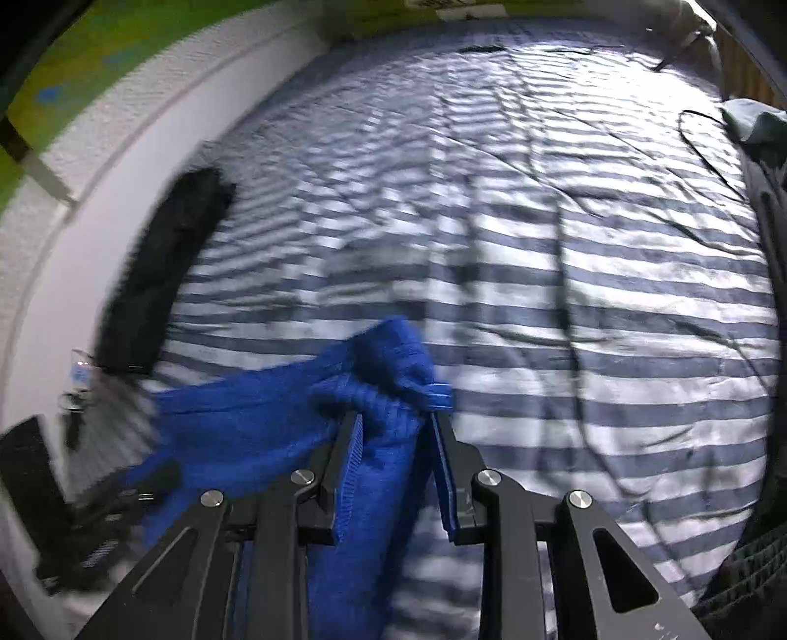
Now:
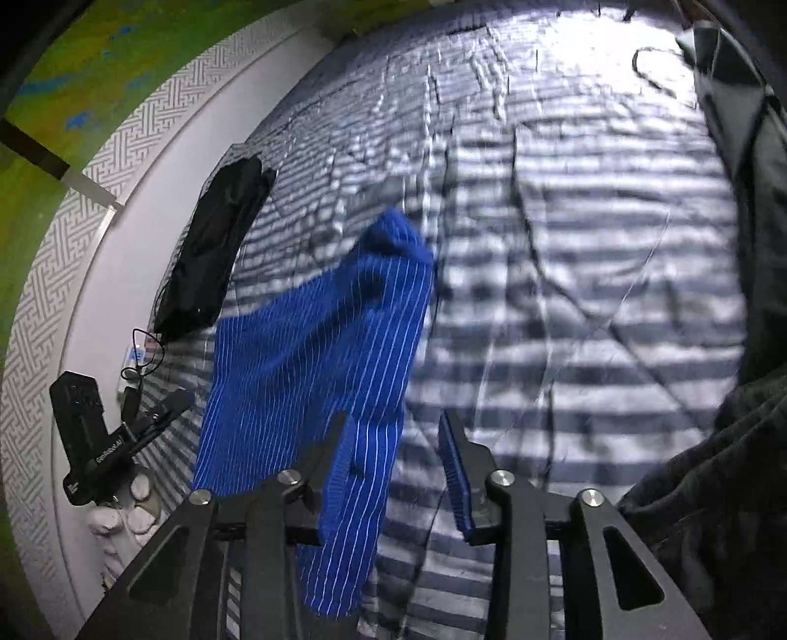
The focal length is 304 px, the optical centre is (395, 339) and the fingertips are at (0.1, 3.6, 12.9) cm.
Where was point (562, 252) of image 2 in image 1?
[612, 410]
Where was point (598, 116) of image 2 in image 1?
[656, 201]
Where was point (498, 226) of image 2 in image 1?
[536, 356]
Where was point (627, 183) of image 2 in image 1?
[689, 310]
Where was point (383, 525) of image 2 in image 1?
out of view
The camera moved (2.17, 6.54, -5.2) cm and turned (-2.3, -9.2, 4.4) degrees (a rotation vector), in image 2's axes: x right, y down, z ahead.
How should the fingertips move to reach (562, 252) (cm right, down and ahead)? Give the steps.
In image 1: (612, 410)
Lens distortion: too large to triangulate
Depth by eye ≈ 14.1 cm
Right of the camera ≈ 9.1 cm
Down from the camera ≈ -4.7 cm
From the fingertips = (right, down, depth) - fingertips = (9.1, -4.7, 14.1) - (0.1, 3.6, 12.9) = (9.0, -8.3, 1.2) cm
Is that point where the fingertips would close? no
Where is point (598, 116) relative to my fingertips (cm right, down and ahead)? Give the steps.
In image 1: (656, 201)
Lens distortion: too large to triangulate
Depth by eye ≈ 14.7 cm
Right of the camera ≈ 15.9 cm
Down from the camera ≈ -17.5 cm
From the fingertips = (right, down, depth) - fingertips = (15.9, -17.5, 14.7) - (0.1, 3.6, 12.9) = (15.8, -21.1, 1.8) cm
Is that point where the fingertips would close? no
